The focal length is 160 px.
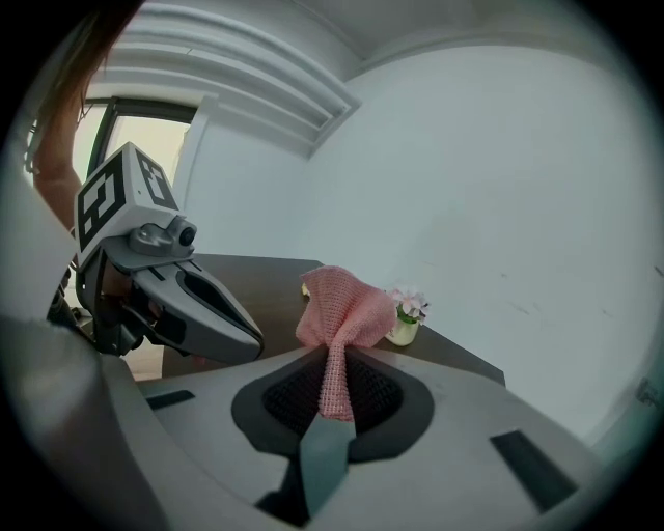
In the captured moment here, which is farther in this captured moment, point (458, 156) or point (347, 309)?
point (458, 156)

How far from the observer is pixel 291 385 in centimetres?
6.2

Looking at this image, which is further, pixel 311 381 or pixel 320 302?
pixel 320 302

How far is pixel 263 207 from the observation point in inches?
51.43

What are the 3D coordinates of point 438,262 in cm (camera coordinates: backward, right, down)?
(-61.0, 45.0, -2.2)

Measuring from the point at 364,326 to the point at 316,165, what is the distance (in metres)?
1.545

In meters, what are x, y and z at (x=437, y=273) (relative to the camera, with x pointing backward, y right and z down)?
(-0.610, 0.445, 0.023)

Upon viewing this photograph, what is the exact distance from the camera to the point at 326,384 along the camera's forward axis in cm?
9.2

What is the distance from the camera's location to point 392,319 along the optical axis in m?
0.133

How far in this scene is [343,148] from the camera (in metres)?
1.054

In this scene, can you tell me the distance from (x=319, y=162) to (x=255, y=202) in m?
0.675

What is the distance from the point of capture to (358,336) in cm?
11.2

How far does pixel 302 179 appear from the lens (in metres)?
1.443

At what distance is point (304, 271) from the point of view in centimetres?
88.9

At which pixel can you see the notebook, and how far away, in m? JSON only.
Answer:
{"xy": [338, 303], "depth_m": 0.119}

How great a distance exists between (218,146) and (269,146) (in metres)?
0.435

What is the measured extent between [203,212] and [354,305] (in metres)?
1.439

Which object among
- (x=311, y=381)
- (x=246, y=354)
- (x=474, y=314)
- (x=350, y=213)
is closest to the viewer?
(x=311, y=381)
